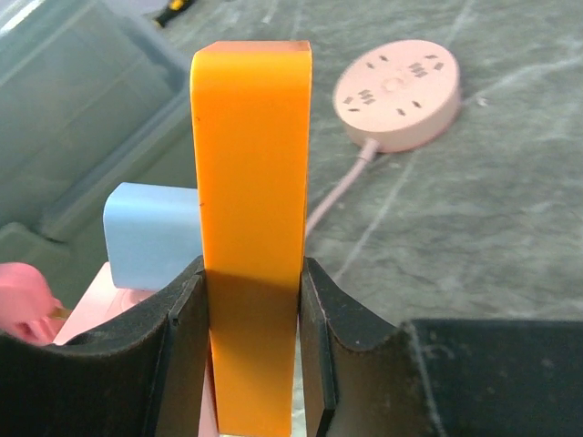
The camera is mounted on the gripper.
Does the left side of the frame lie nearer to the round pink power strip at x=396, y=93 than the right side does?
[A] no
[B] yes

A

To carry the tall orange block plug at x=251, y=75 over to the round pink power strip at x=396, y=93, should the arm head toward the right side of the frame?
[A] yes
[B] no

A

